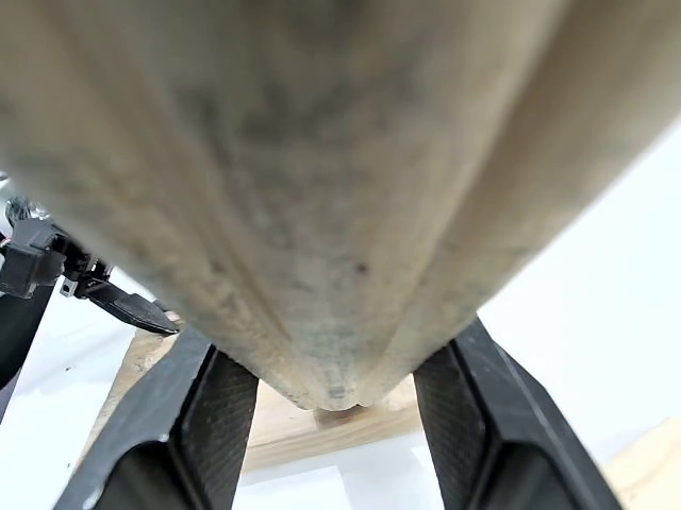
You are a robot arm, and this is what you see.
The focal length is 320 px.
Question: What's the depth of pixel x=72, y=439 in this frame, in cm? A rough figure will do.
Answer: about 26cm

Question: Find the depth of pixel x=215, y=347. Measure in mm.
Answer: about 66mm

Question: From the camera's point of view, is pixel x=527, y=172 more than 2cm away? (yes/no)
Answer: yes

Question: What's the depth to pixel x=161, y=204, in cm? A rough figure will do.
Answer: about 4cm

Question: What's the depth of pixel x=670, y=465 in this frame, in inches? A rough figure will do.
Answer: about 5in

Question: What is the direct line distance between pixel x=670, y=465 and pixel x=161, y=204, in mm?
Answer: about 192mm

